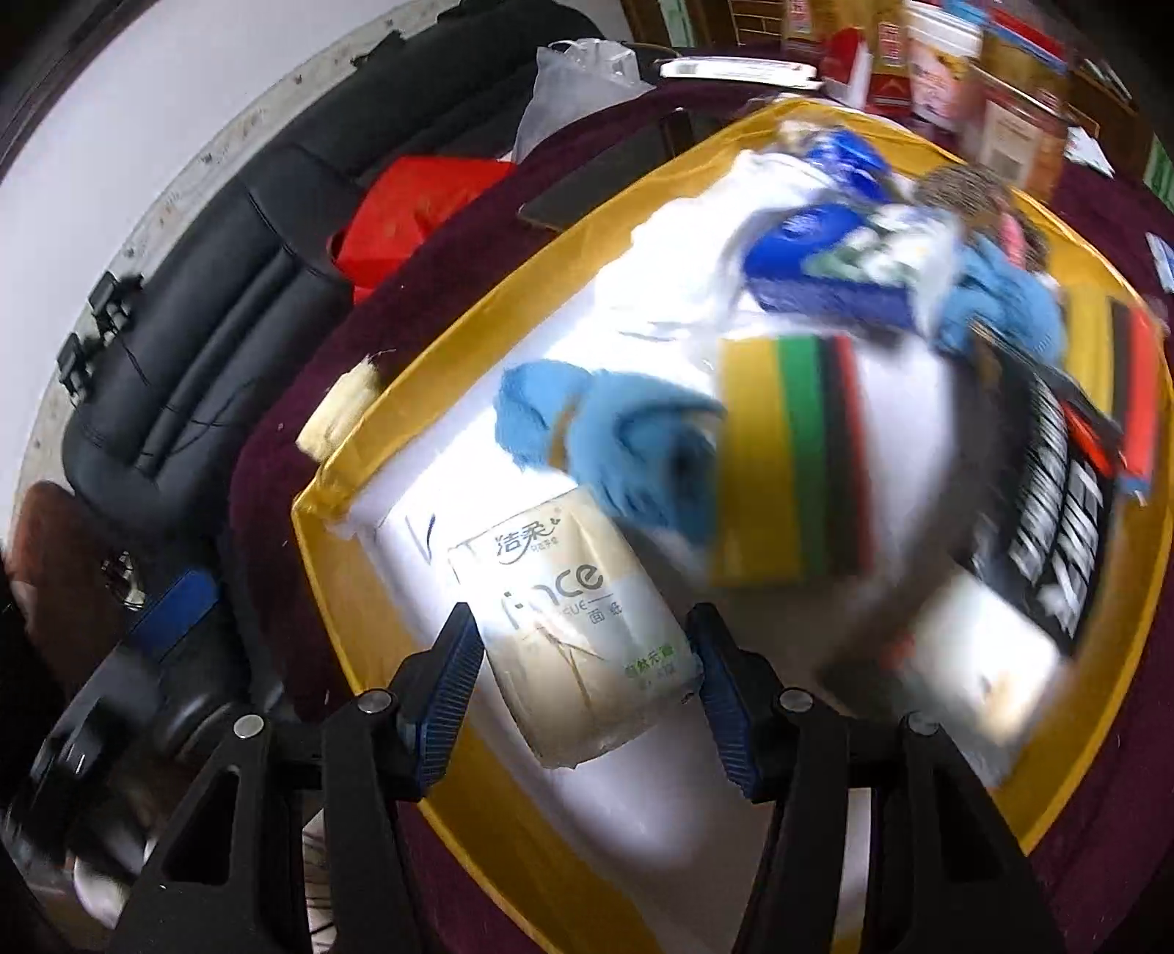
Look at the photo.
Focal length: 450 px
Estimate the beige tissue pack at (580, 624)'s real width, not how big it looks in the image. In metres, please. roughly 0.05 metres
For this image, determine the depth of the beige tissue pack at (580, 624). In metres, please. Looks like 0.11 metres.
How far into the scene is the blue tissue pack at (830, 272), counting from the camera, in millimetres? Depth: 113 millimetres.
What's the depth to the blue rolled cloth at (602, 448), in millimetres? About 125 millimetres.
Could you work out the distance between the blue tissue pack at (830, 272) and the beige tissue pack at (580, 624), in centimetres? Approximately 13 centimetres.
